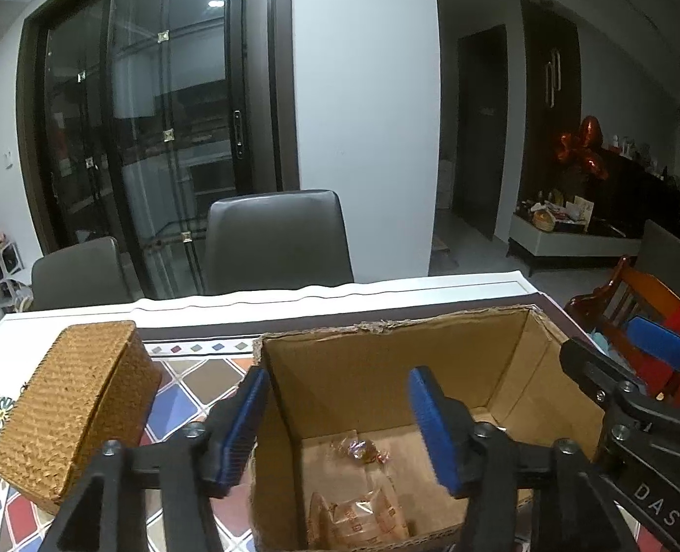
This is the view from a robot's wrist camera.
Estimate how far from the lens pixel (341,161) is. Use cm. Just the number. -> 115.7
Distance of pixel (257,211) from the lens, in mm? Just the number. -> 770
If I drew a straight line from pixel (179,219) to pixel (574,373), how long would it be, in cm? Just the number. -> 154.2
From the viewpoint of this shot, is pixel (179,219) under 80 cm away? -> no
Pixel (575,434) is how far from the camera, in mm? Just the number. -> 157
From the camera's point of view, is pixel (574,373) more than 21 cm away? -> no
